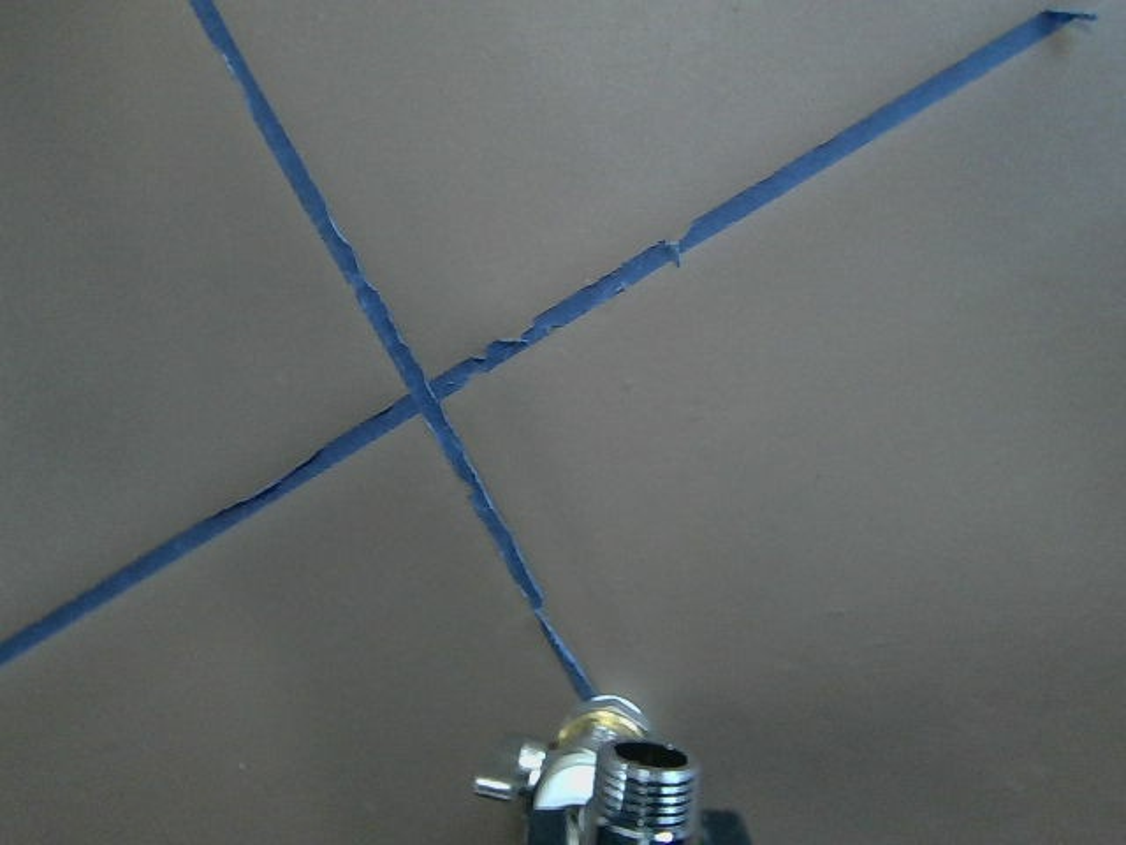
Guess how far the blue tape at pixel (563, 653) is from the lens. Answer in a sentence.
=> I'd estimate 13.7 inches.
